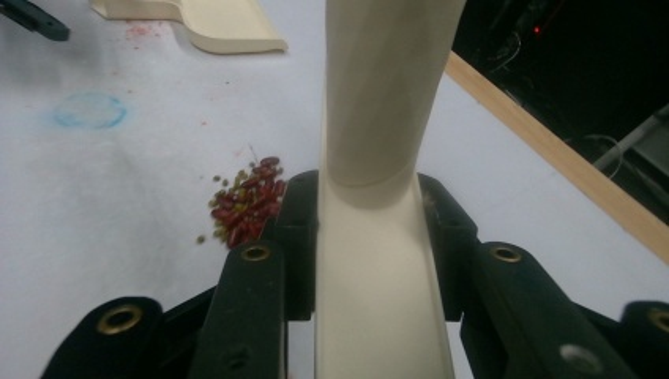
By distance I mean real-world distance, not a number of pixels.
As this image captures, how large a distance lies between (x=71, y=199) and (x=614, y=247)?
17.27 inches

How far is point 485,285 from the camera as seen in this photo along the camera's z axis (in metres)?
0.066

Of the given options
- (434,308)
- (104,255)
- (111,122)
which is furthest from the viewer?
(111,122)

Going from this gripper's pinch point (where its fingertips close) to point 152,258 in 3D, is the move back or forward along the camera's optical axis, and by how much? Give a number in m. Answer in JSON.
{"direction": "forward", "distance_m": 0.097}

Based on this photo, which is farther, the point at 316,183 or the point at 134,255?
the point at 134,255

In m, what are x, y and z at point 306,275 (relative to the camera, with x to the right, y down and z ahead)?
(-0.006, 0.020, 0.079)

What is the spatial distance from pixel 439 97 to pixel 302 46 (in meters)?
0.173

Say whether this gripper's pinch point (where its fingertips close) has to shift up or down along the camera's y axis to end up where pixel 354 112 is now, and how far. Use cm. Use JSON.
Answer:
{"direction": "up", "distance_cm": 2.4}

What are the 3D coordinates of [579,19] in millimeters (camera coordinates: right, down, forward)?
(1072, -739, 1484)

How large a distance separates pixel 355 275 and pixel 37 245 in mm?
215

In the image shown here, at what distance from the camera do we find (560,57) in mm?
1574

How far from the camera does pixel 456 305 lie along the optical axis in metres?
0.081

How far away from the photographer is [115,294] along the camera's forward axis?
0.629ft

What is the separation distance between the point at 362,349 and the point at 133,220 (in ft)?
0.672

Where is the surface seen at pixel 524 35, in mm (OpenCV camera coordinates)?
(942, -759, 1683)

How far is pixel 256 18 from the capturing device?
1.379 ft

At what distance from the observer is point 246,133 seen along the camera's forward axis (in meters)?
0.295

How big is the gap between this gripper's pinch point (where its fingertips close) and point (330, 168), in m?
0.023

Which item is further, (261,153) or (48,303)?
(261,153)

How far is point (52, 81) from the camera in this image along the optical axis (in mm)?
282

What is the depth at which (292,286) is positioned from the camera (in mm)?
79

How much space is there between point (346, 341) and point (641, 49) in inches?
69.61

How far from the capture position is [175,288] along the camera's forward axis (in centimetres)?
20.1

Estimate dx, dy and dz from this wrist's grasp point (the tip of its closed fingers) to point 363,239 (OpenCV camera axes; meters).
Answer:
(-0.001, 0.006, -0.027)

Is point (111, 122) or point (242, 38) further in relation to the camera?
point (242, 38)

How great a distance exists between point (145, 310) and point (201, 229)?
0.580 feet

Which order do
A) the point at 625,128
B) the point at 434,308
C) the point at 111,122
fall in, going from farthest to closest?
the point at 625,128 → the point at 111,122 → the point at 434,308
